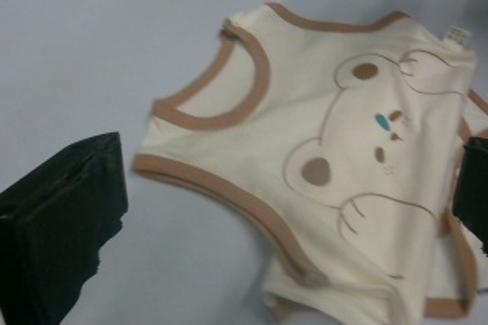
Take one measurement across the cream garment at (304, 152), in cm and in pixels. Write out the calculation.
Actual span ≈ 22.8 cm
Endpoints: (151, 118), (449, 185)
Apparent span = √((449 - 151)² + (185 - 118)²) = 305 px
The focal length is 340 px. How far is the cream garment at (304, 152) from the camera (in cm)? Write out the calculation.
Distance = focal length · actual span / apparent span = 340 · 22.8 / 305 = 25.4 cm
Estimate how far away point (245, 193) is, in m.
0.234
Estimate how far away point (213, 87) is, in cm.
29.0
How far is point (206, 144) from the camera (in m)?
0.259
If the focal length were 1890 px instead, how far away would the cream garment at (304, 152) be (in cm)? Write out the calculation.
Distance = focal length · actual span / apparent span = 1890 · 22.8 / 305 = 141.3 cm
